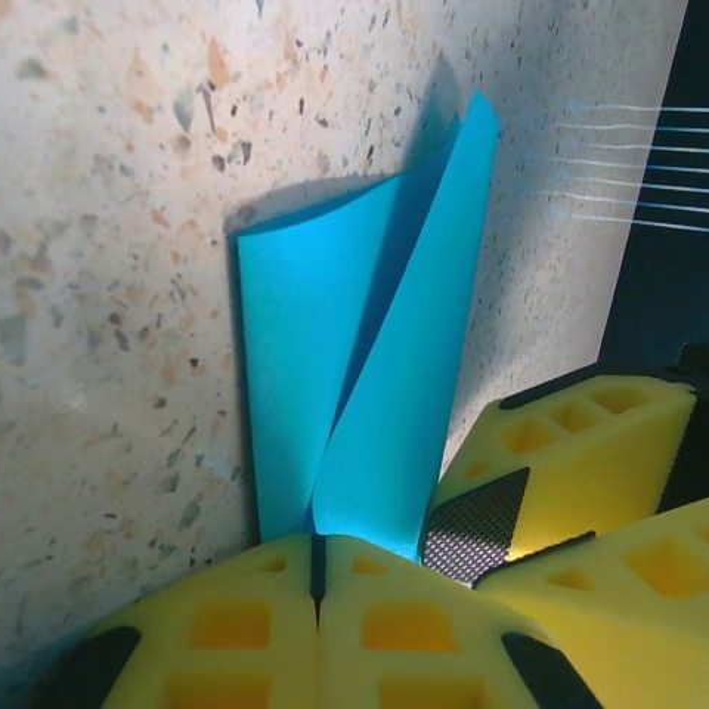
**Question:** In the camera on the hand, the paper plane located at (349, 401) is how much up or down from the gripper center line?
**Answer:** up: 2.3 cm

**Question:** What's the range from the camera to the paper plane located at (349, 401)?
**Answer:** 9.5 cm

